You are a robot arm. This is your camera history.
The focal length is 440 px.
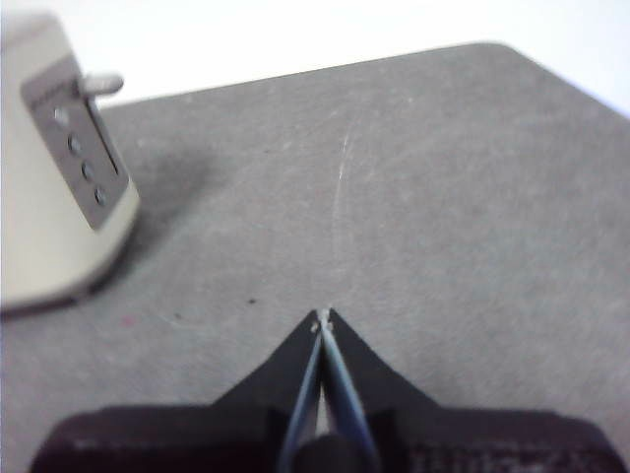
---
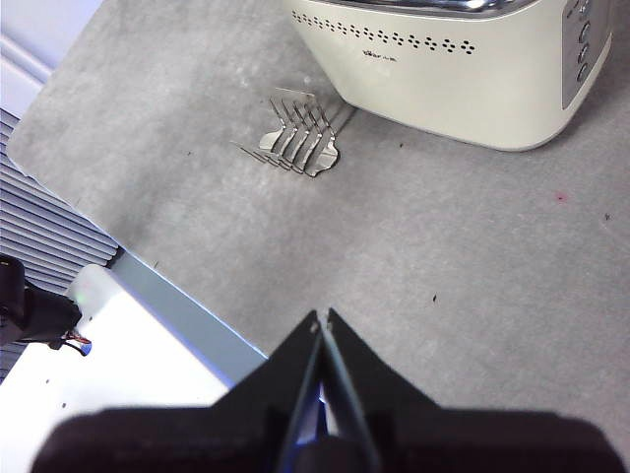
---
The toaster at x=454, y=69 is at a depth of 31.9 cm.
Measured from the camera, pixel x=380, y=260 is 42.6 cm away.
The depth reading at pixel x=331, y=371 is 10.7 cm.
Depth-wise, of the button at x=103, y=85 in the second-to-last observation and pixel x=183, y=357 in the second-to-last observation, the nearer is pixel x=183, y=357 in the second-to-last observation.
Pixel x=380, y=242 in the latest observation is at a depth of 43.4 cm.
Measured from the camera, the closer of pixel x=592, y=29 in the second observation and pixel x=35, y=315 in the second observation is pixel x=592, y=29 in the second observation.
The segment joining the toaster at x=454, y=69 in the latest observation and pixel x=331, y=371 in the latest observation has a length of 27.6 cm.
